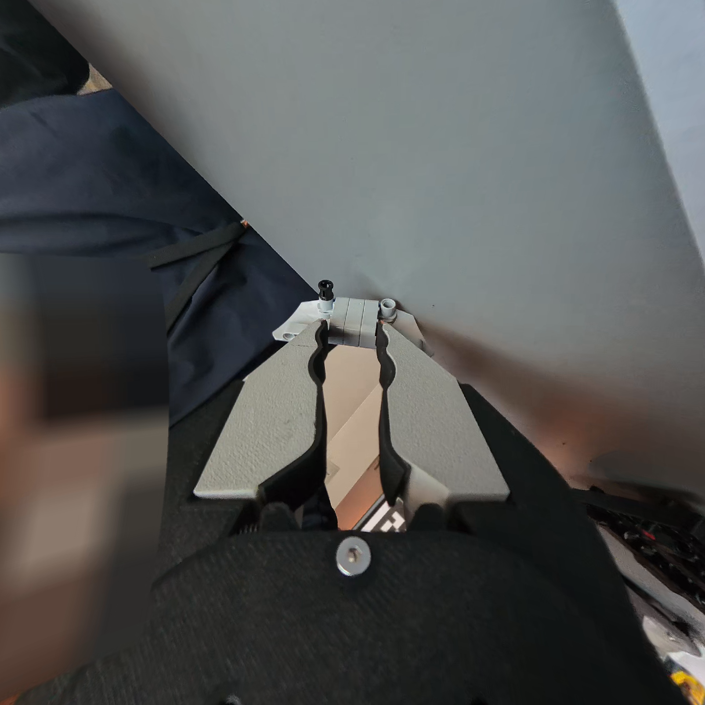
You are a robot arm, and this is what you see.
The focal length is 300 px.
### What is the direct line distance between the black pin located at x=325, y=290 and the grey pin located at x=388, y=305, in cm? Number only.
3.4

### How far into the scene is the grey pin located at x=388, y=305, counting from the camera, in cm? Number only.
15.3

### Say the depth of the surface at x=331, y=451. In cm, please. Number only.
293.1

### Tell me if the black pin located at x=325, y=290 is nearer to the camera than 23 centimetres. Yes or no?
yes

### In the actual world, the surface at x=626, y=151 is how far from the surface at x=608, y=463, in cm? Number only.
14.7

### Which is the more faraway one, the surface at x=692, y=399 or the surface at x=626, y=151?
surface at x=692, y=399

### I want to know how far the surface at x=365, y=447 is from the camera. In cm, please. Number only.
307.4

